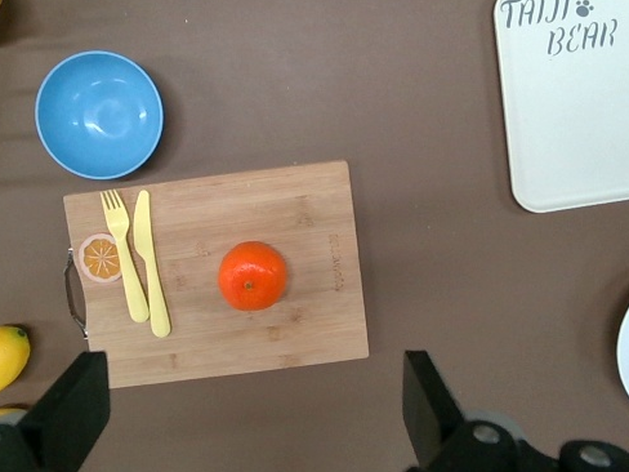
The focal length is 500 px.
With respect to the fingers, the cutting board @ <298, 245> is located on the right.
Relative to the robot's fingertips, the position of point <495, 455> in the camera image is lower.
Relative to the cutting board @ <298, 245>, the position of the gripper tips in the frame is lower.
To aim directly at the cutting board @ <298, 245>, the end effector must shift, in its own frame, down.
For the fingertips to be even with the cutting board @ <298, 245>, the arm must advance 41.1 cm.
